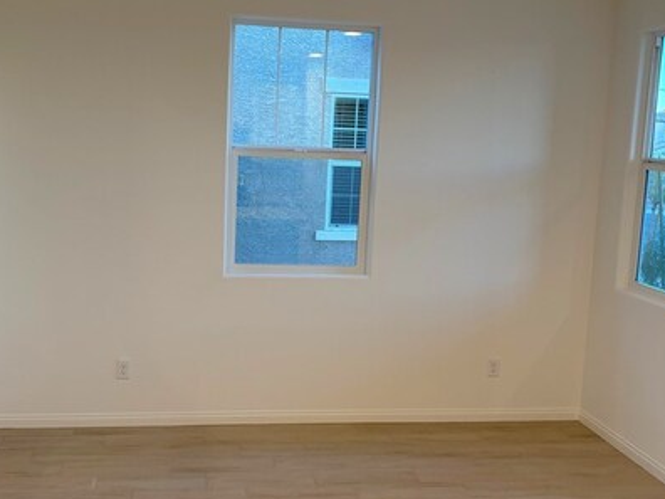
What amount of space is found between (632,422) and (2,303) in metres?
3.41

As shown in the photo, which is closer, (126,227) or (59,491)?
(59,491)

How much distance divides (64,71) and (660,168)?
10.2 feet

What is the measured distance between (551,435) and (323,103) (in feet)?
7.47

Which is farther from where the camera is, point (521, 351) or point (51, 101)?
point (521, 351)

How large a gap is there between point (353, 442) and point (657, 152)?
2.22m

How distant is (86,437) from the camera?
4044mm

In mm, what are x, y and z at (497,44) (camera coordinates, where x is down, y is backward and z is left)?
(-1132, -4318, -909)

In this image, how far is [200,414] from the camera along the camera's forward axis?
431 centimetres

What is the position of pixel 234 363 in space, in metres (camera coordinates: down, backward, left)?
(0.64, -4.31, 0.55)

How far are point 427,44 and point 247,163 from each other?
1176 millimetres

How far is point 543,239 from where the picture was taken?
4.56m

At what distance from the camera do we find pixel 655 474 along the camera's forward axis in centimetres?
398

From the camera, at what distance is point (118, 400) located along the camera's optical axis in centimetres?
422

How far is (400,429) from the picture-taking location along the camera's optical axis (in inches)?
175

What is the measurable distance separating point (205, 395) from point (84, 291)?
34.9 inches

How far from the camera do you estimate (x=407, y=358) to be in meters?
4.51

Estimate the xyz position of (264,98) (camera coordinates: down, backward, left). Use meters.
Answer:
(-0.83, -4.21, 0.37)

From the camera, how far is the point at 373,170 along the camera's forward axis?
4.31 meters

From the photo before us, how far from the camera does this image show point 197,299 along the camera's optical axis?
4213mm

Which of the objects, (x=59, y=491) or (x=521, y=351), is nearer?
(x=59, y=491)
